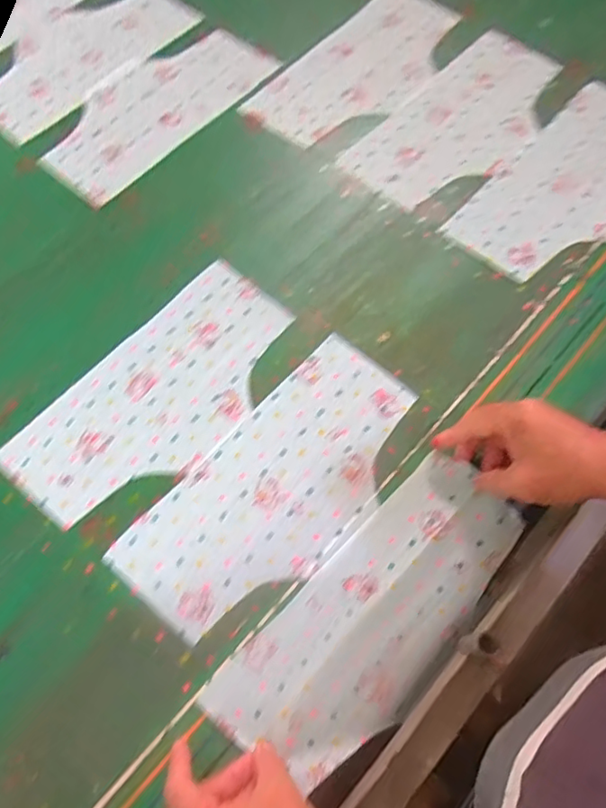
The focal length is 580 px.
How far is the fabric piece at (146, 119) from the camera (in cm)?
75.4
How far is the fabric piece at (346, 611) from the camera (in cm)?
51.7
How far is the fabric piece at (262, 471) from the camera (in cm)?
56.0
